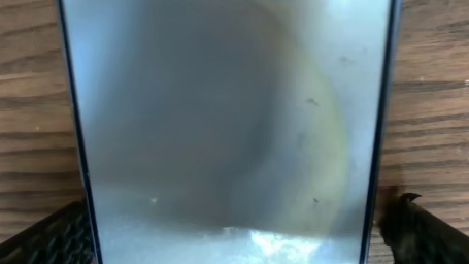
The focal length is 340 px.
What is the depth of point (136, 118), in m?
0.080
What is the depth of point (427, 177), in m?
0.094
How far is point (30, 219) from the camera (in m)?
0.101
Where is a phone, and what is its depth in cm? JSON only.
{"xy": [228, 12], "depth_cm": 7.3}
